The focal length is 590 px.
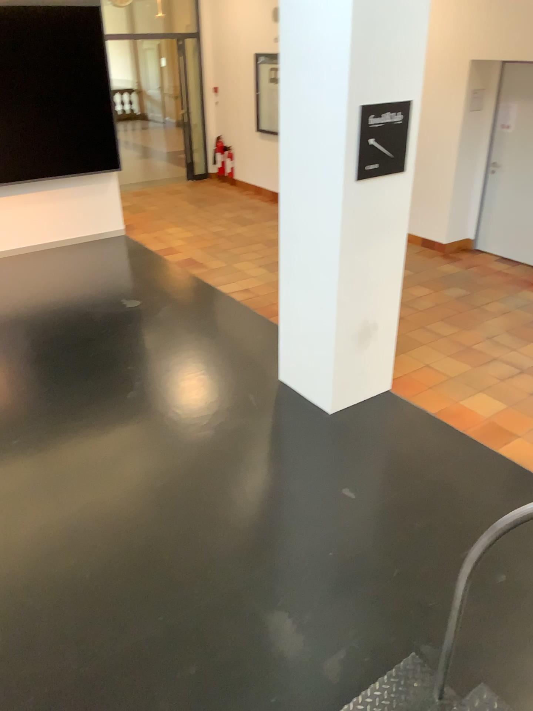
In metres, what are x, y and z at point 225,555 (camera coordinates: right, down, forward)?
(-0.20, 1.05, 2.98)

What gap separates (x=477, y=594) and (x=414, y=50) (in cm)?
286

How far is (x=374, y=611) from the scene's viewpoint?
106 inches

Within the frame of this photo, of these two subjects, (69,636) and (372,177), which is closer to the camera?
(69,636)

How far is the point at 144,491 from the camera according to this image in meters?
3.41

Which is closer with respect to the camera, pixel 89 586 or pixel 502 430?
pixel 89 586

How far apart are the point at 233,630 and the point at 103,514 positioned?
1046 mm

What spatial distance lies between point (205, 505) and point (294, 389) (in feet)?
4.35

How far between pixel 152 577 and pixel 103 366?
7.20 feet

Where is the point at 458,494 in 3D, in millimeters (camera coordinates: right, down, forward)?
(1093, 831, 3350)

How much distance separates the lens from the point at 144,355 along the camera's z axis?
15.9ft

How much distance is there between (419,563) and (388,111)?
2453mm

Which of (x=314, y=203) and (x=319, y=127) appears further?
(x=314, y=203)

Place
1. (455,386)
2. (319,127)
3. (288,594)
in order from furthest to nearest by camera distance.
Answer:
(455,386) → (319,127) → (288,594)

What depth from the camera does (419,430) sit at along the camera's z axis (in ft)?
12.9

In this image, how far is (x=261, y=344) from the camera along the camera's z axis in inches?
196

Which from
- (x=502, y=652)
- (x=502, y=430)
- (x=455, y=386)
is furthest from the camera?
(x=455, y=386)

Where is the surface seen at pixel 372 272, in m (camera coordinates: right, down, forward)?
(0.68, -0.48, 3.79)

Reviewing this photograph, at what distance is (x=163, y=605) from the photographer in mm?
2723

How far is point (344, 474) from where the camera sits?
3.54 metres

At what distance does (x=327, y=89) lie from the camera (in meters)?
3.27

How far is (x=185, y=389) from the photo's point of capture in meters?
4.42

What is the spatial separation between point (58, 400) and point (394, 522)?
8.25 feet
